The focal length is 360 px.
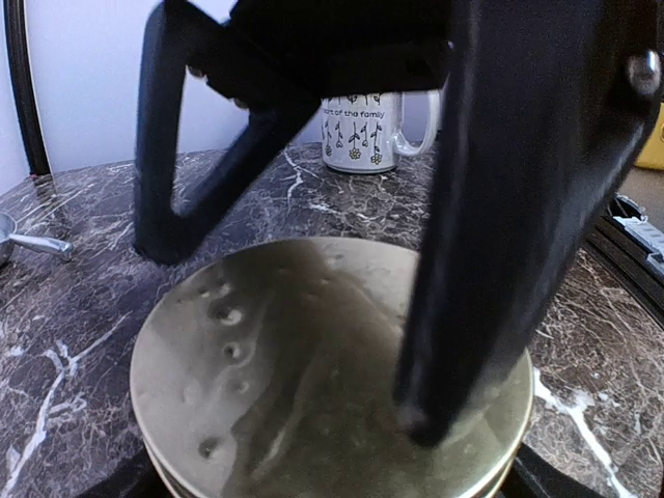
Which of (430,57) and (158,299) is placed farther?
(158,299)

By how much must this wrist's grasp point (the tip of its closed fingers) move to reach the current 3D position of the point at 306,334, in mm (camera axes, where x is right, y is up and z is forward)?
(-6, 37, -21)

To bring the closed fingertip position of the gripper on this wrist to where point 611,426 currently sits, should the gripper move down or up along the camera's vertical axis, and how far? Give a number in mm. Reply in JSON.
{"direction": "down", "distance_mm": 20}

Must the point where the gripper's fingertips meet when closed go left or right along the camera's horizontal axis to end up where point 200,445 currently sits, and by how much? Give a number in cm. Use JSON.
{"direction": "left", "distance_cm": 2.3}

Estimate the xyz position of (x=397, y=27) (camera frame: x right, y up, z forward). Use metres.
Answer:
(0.020, 0.060, 0.081)

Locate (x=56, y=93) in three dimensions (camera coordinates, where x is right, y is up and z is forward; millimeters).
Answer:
(-484, 284, 477)

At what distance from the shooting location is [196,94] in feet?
1.639

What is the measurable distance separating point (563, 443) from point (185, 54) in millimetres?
186

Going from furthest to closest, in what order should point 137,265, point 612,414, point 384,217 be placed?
1. point 384,217
2. point 137,265
3. point 612,414

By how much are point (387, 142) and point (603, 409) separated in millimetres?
295

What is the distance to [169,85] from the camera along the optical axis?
0.084 metres

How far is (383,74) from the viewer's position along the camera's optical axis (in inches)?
3.81

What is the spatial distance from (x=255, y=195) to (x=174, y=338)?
259 mm

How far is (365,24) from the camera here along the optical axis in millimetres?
84

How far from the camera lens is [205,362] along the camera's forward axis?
0.211ft

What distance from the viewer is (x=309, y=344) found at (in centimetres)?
6.9

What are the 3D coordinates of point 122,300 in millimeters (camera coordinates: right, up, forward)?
(-119, -30, 188)

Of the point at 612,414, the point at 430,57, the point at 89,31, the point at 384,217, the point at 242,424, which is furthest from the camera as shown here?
the point at 89,31

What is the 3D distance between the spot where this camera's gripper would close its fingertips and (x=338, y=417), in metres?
0.045

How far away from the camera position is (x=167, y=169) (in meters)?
0.089

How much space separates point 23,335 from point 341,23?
22.8 cm

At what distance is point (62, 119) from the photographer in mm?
501

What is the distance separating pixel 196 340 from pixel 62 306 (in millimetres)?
179

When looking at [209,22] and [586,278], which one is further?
[586,278]

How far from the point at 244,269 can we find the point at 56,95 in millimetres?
671

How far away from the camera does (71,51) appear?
1.452 feet

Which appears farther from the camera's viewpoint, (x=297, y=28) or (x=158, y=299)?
(x=158, y=299)
